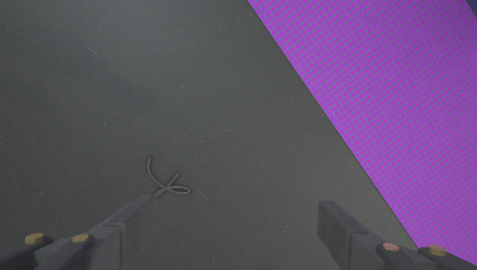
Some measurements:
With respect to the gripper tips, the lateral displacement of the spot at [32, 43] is 8.0 in left.
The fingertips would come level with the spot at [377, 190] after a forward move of 5.3 in.
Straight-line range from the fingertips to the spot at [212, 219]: 5.7 in.
